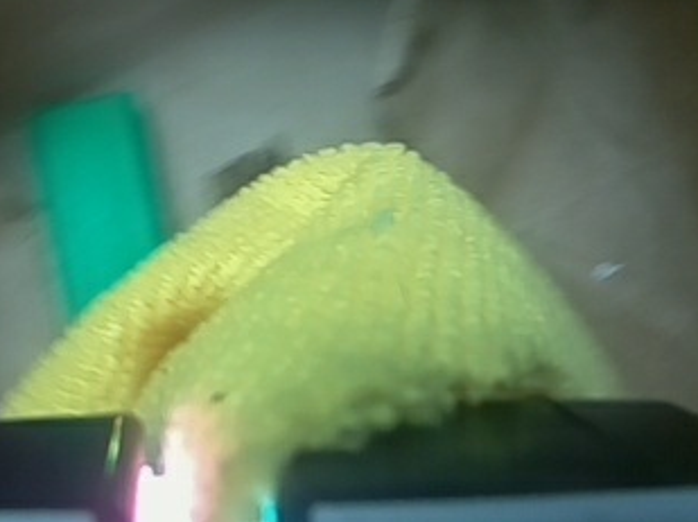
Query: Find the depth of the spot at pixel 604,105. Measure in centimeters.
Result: 21.3 cm or so.
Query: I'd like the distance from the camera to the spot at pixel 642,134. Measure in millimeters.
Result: That's 211 mm.
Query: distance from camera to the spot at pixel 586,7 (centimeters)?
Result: That's 20.7 cm.
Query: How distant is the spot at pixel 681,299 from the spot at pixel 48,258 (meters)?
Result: Just about 0.164 m.
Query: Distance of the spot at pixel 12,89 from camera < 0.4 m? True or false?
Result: True
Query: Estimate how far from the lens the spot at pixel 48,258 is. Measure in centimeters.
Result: It's about 18.9 cm away.
